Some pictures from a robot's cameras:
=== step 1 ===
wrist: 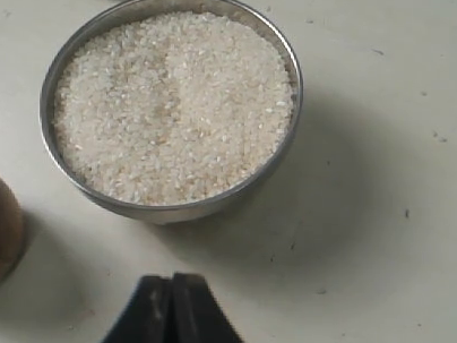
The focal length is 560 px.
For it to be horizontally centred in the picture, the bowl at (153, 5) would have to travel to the right.
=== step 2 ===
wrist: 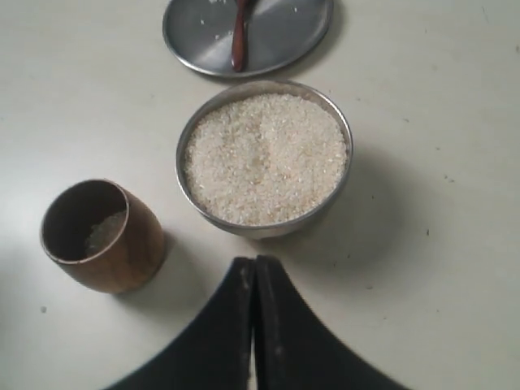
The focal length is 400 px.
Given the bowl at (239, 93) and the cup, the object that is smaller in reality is the cup.
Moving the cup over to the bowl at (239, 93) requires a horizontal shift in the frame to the right.
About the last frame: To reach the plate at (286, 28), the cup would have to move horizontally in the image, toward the right.
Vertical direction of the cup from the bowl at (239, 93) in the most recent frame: down
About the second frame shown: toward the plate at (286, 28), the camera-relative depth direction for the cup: farther
